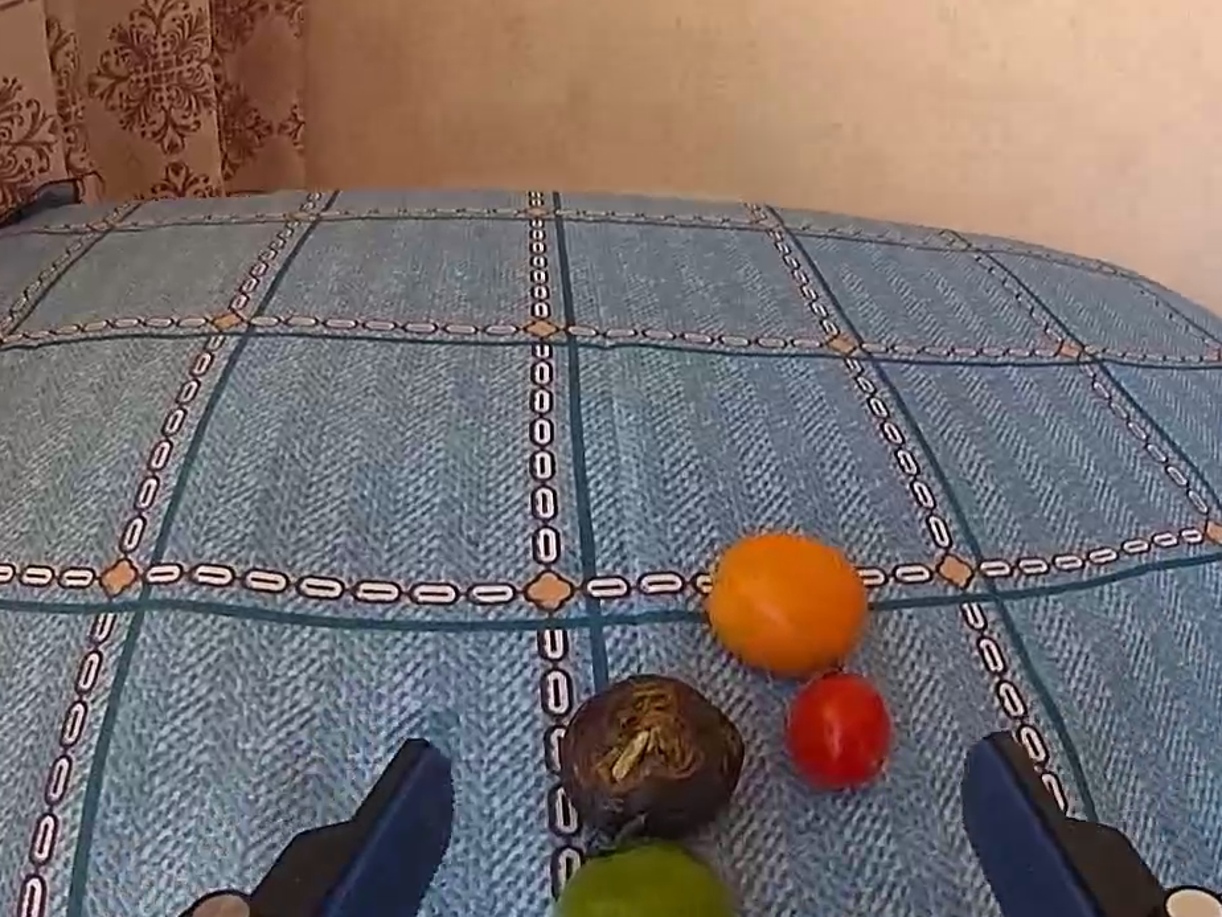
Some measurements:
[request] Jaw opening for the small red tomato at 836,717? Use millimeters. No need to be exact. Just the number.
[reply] 25
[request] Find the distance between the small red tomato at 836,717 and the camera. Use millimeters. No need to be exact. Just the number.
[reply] 184
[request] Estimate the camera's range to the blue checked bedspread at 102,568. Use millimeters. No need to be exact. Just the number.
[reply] 188
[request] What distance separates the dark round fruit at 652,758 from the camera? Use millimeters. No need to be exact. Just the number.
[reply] 166
